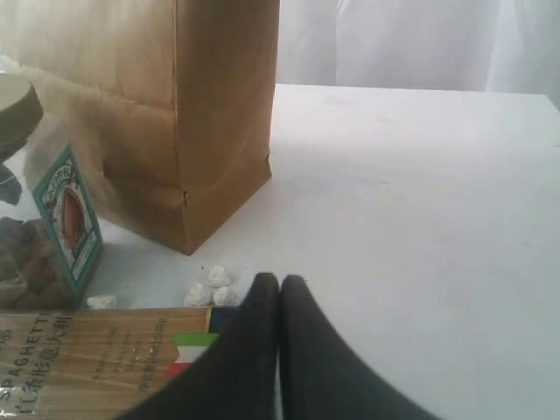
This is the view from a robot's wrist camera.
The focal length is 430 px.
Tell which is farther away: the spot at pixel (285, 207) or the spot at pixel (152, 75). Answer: spot at pixel (285, 207)
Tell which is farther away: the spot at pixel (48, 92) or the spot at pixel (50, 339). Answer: spot at pixel (48, 92)
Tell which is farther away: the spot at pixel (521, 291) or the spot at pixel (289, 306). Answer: spot at pixel (521, 291)
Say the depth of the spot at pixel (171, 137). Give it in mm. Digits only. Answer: 319
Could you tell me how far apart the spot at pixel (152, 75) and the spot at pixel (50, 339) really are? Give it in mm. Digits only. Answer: 185
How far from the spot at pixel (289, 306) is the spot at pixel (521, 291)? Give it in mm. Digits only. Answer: 301
